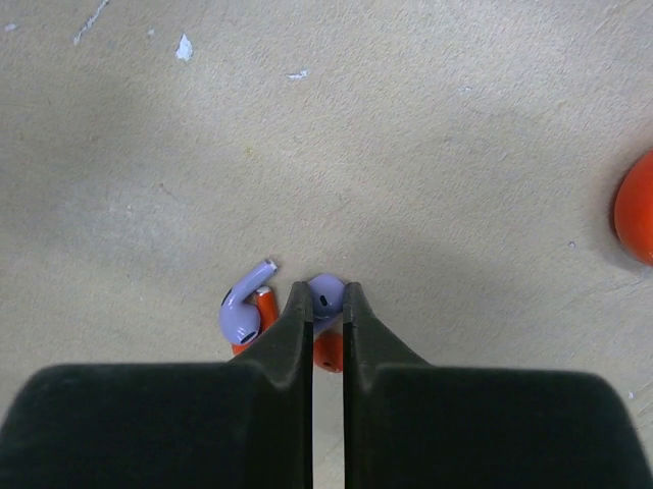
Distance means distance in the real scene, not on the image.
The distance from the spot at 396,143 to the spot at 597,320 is 110 mm.
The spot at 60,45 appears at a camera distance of 125 mm.
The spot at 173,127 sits 134 mm from the camera.
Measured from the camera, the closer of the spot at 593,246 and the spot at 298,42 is the spot at 298,42.
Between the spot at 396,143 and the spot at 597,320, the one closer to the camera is the spot at 396,143.
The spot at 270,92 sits 131 mm from the camera.
